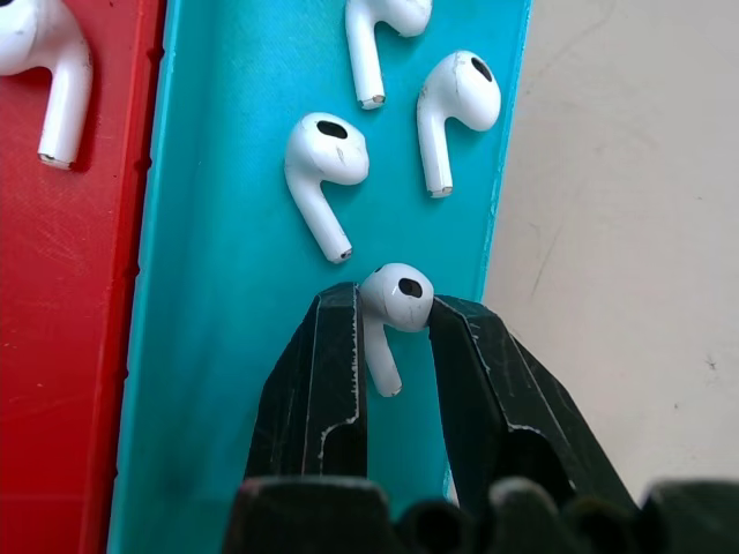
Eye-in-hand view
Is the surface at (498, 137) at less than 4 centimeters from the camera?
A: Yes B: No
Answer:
B
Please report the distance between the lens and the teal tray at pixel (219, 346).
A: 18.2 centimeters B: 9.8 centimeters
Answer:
B
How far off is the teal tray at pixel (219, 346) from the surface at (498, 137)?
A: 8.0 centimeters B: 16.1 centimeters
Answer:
A
